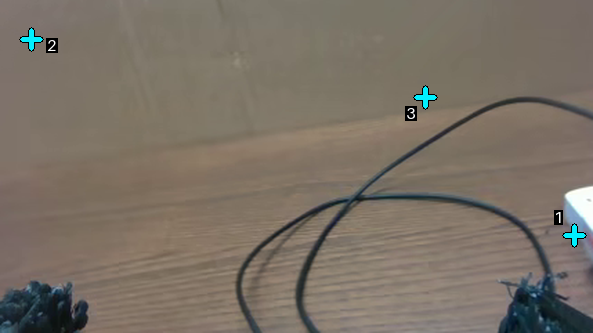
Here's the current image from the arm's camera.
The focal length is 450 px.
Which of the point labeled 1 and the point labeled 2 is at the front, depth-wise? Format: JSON {"answer": "point labeled 1"}
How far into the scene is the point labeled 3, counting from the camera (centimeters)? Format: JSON {"answer_cm": 60.4}
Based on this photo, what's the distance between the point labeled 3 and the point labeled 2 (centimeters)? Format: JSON {"answer_cm": 56.5}
